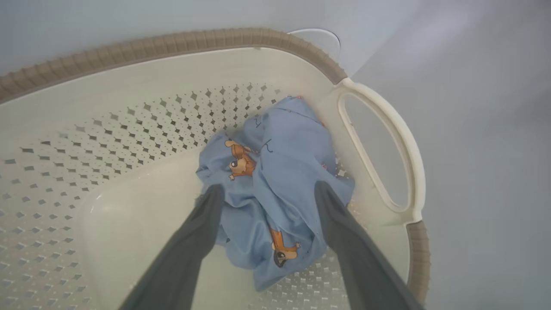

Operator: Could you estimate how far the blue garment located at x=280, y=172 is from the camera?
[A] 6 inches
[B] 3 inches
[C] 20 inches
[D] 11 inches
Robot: [A] 6 inches
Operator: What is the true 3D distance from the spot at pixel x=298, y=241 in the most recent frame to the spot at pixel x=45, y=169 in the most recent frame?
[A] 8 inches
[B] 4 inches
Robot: [A] 8 inches
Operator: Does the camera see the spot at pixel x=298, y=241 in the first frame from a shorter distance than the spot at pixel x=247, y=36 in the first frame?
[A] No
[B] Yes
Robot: [A] No
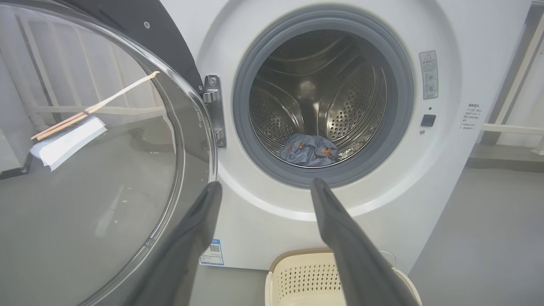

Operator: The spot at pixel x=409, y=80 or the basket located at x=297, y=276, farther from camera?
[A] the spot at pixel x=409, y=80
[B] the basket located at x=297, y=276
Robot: [B] the basket located at x=297, y=276
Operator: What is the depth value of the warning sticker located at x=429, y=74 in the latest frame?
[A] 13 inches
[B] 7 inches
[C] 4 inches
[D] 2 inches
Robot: [A] 13 inches
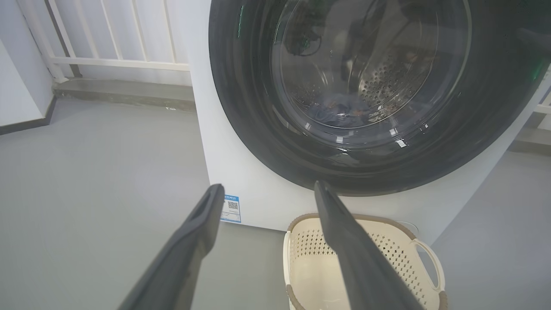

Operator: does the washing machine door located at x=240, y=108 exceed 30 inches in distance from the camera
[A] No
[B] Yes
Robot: [A] No
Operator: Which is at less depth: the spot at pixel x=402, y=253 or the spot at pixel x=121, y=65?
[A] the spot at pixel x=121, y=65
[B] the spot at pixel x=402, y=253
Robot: [B] the spot at pixel x=402, y=253
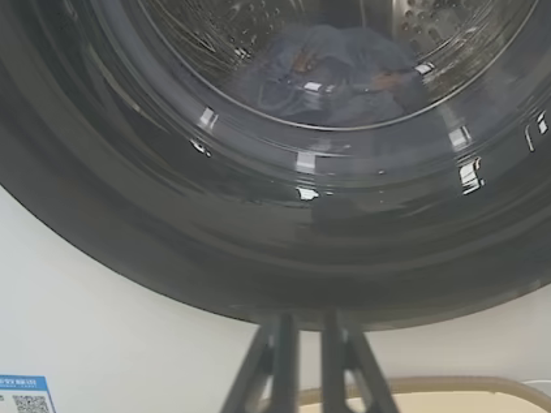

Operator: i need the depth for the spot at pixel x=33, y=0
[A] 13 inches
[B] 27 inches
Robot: [A] 13 inches
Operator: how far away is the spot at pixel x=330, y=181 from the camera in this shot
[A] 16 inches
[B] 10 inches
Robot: [A] 16 inches
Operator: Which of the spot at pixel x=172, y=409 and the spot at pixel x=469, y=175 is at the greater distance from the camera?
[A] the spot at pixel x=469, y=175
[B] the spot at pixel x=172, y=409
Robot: [B] the spot at pixel x=172, y=409
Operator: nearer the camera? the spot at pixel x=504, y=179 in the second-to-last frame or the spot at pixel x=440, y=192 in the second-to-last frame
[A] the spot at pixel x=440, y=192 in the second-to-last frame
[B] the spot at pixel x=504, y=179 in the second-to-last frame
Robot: [A] the spot at pixel x=440, y=192 in the second-to-last frame
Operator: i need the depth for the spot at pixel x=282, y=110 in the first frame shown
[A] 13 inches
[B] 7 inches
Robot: [B] 7 inches
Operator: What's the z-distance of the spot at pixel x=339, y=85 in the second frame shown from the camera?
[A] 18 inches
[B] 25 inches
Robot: [B] 25 inches
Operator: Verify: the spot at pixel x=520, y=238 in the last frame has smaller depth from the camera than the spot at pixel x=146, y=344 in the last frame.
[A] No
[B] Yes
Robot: [B] Yes
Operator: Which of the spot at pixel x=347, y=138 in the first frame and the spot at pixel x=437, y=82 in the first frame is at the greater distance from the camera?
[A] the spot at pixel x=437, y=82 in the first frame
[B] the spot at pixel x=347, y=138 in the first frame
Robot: [A] the spot at pixel x=437, y=82 in the first frame
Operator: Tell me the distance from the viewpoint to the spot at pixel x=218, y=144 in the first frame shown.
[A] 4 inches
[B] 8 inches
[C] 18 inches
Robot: [B] 8 inches
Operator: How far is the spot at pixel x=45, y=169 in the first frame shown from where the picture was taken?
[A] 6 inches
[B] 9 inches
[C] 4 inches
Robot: [A] 6 inches
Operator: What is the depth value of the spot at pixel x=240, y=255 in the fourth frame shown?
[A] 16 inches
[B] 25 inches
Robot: [A] 16 inches
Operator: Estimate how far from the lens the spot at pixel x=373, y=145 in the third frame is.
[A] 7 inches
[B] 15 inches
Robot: [B] 15 inches
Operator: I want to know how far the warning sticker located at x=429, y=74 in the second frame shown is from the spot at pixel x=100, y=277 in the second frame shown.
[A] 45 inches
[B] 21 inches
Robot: [B] 21 inches
